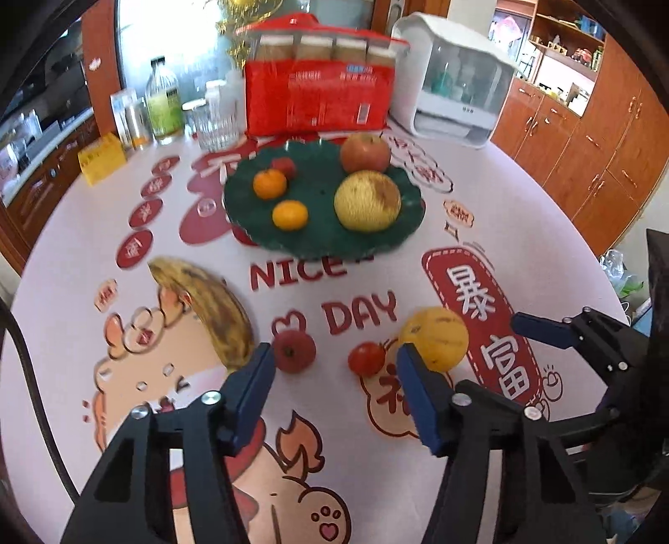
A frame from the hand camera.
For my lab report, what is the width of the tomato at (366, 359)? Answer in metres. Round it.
0.03 m.

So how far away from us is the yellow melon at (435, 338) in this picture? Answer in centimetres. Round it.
17 cm.

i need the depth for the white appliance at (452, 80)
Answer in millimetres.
366 mm.

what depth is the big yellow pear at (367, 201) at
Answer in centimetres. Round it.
23 cm.

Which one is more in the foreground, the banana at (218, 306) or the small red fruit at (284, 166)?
The banana.

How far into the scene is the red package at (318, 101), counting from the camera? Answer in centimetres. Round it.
37 cm.

